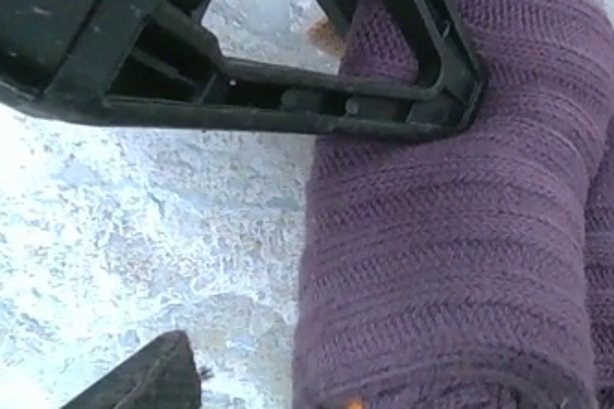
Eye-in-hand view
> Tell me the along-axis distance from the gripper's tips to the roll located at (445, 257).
2.8 cm.
